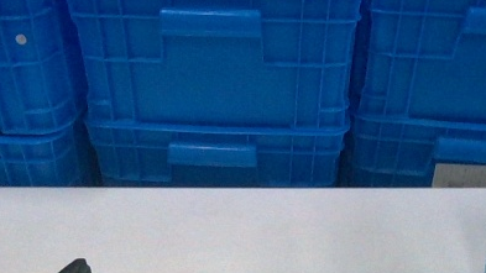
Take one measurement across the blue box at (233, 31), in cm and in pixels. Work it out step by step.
Physical span ≈ 29.1 cm
Opposite edges: (79, 31), (354, 31)
Span in the image = 354 - 79 = 275 px
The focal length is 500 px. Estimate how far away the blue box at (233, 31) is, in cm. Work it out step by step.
Depth = focal length * physical span / span in the image = 500 * 29.1 / 275 = 52.9 cm
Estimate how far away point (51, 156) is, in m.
0.561
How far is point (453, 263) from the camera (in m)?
0.468
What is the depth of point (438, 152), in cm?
61.2
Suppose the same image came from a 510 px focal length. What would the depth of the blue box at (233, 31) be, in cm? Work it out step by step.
Depth = focal length * physical span / span in the image = 510 * 29.1 / 275 = 54.0 cm
